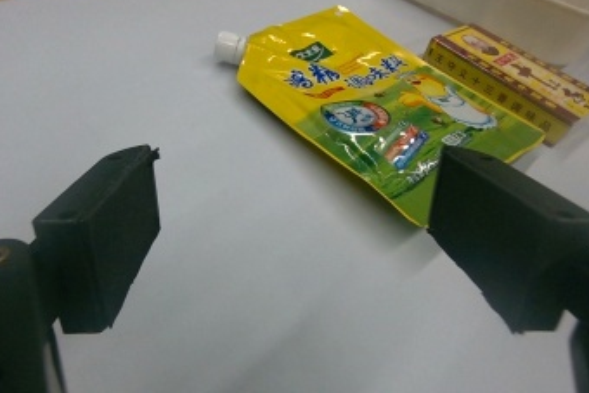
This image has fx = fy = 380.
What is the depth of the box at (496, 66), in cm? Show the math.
True size ≈ 11.8 cm
Endpoints: (446, 33), (577, 121)
Size in pixels = √((577 - 446)² + (121 - 33)²) = 158 px
Depth = focal length × true size / size in pixels = 380 × 11.8 / 158 = 28.4 cm
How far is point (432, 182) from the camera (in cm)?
19.7
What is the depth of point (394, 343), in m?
0.162
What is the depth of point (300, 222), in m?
0.199
